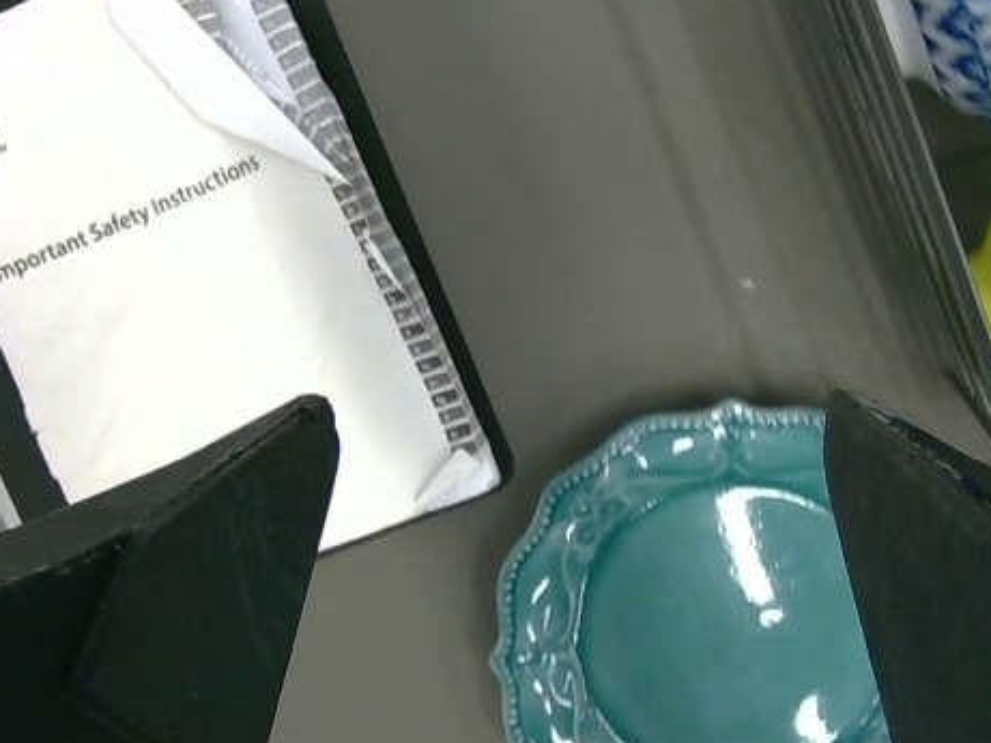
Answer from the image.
How far apart are the fingertips and the teal plate near (680, 660) in millimetres? No need to be exact. Return JSON.
Answer: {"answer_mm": 250}
